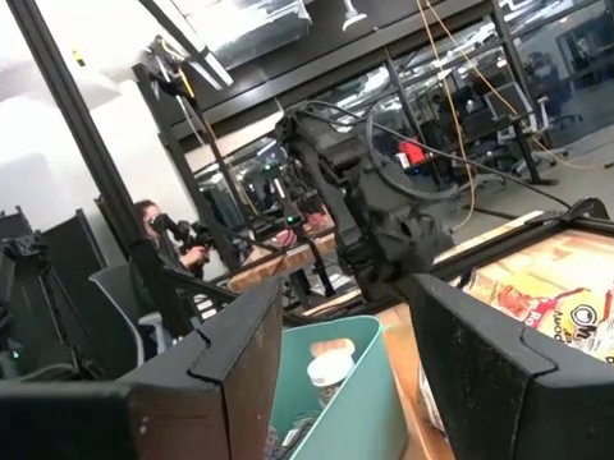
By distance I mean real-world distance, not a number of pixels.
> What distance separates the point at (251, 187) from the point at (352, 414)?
approximately 9.9 feet
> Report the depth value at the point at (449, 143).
approximately 13.6 feet
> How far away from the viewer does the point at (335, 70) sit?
approximately 13.4 feet
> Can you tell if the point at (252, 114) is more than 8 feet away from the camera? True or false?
true
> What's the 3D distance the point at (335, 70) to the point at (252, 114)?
approximately 3.0 feet
